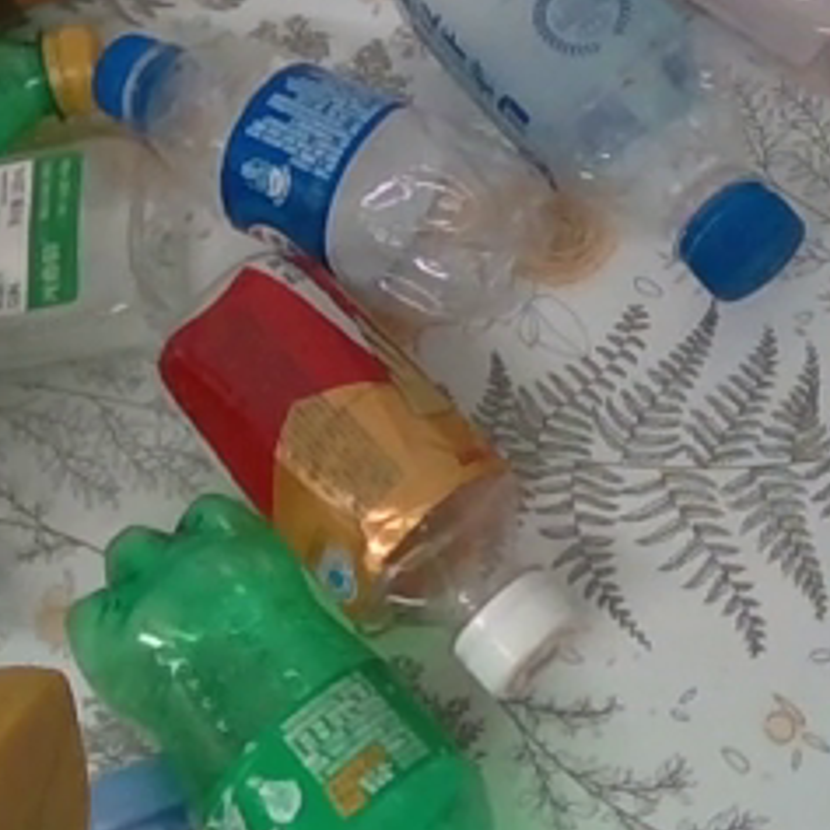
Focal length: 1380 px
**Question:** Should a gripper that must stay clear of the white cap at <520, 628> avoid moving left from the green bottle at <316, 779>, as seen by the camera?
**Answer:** no

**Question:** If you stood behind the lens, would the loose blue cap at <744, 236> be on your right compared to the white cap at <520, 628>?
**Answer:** yes

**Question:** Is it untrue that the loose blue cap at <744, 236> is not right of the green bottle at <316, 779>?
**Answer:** yes

